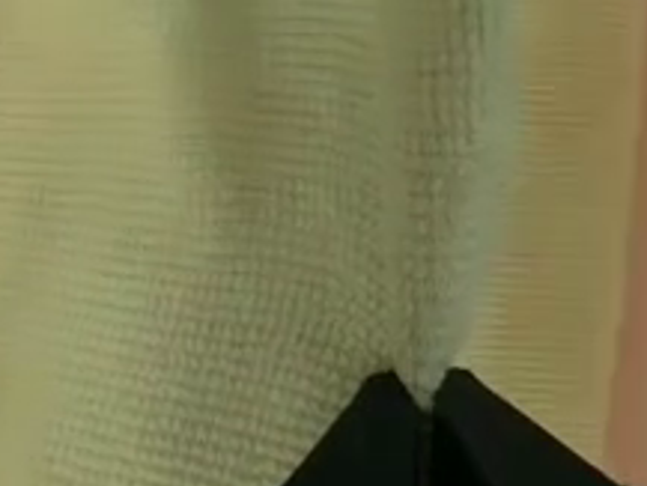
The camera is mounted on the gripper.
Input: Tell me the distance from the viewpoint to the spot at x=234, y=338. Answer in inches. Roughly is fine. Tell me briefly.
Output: 5 inches or so.
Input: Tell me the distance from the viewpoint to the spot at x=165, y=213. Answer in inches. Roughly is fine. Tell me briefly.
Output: 5 inches or so.
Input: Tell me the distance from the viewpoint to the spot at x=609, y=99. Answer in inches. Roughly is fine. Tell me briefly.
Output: 8 inches or so.
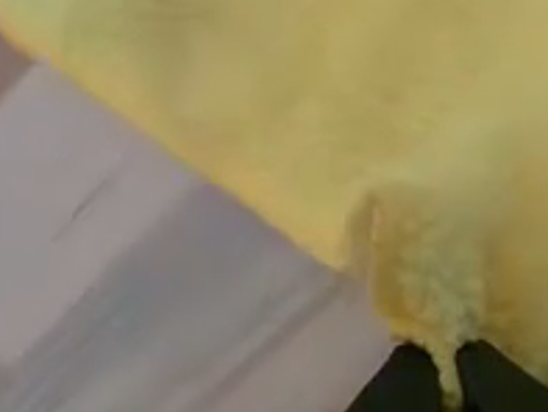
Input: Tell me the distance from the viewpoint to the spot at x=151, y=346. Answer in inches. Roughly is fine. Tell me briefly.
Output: 8 inches or so.
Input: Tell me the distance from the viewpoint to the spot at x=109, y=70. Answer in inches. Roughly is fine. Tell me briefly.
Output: 8 inches or so.
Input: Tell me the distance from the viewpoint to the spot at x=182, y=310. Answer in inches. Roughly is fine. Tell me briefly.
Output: 8 inches or so.
